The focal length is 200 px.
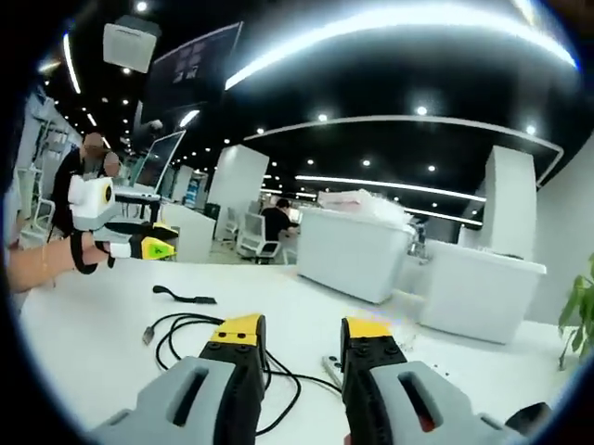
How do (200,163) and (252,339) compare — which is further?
(200,163)

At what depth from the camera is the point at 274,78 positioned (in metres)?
2.409

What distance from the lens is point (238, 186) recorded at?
187.52 inches

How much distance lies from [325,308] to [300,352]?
0.230m

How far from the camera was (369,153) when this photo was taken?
13.364 ft

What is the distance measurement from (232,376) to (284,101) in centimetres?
368.4

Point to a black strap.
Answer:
(78, 252)

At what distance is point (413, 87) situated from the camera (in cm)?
184.9

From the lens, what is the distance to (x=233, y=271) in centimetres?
62.4

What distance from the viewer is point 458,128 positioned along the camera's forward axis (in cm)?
219.9

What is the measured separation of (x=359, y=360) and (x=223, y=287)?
478 millimetres

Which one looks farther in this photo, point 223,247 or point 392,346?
point 223,247

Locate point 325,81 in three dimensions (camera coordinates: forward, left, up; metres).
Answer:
(2.296, -0.251, 2.067)

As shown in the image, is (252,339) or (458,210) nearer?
(252,339)

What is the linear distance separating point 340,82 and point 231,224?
11.886 ft

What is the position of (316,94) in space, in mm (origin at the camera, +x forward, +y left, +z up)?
(2629, -142, 2055)

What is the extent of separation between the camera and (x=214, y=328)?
0.897 feet

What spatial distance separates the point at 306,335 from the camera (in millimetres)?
338
